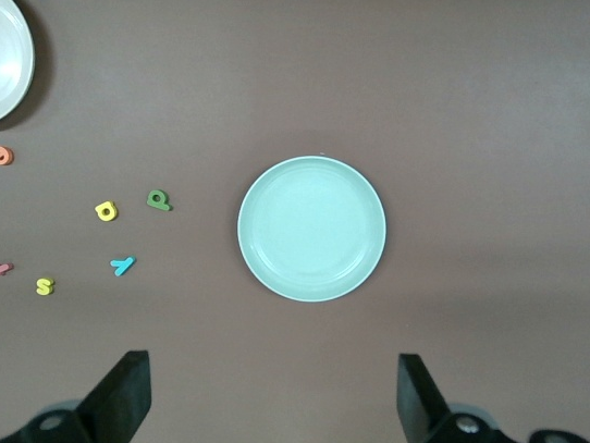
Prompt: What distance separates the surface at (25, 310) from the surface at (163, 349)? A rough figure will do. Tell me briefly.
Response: The distance is about 214 mm.

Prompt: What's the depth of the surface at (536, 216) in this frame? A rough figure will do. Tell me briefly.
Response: About 571 mm.

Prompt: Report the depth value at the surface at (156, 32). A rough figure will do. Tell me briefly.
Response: Somewhere near 559 mm.

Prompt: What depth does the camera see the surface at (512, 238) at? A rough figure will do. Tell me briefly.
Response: Approximately 577 mm.

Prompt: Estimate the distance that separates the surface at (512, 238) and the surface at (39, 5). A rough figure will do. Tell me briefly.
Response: Estimated: 718 mm.

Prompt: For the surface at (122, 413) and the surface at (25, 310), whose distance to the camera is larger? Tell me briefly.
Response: The surface at (25, 310) is deeper.

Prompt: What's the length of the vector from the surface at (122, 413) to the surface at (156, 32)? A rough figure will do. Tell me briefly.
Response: I'd say 547 mm.

